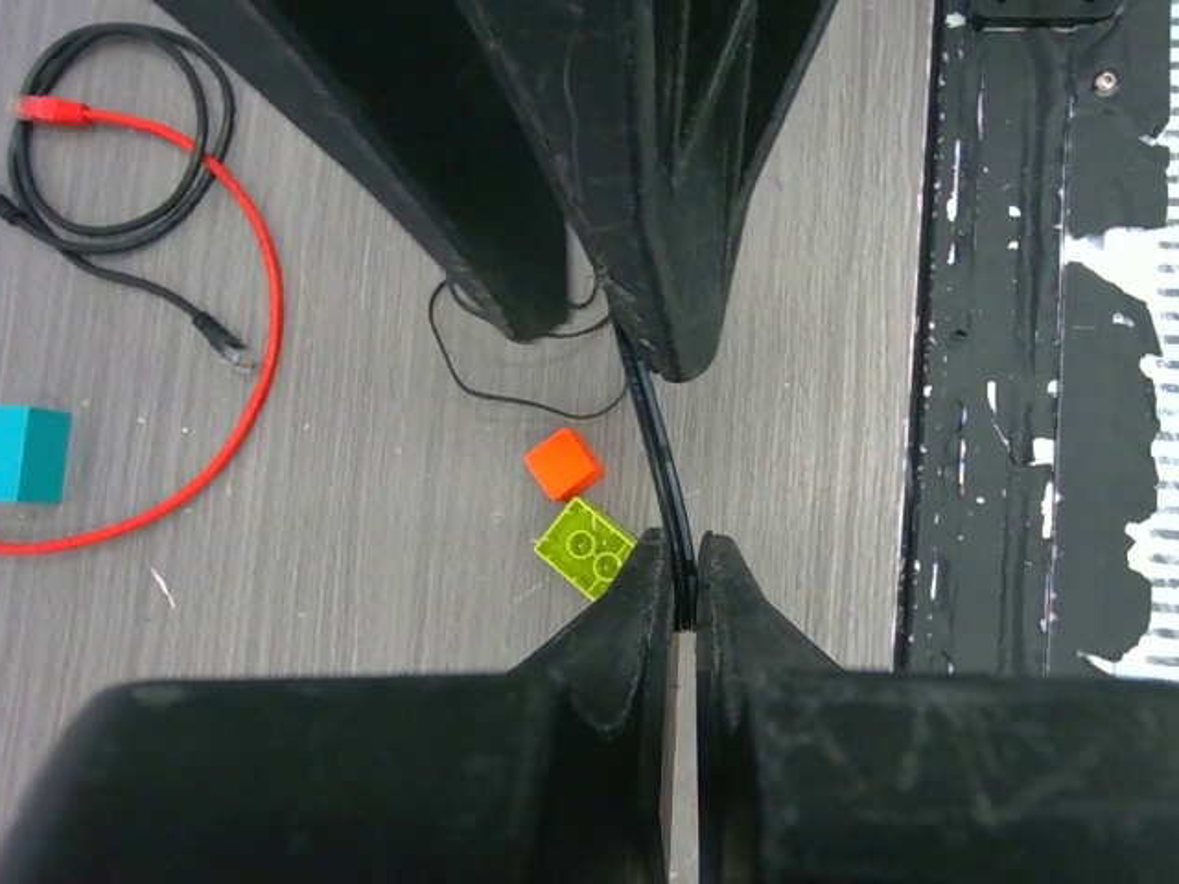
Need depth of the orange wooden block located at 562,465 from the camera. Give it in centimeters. about 36.6 cm
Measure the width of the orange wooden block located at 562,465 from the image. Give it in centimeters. about 2.9 cm
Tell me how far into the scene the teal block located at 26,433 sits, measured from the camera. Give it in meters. about 0.404 m
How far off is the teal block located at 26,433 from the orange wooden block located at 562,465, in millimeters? about 285 mm
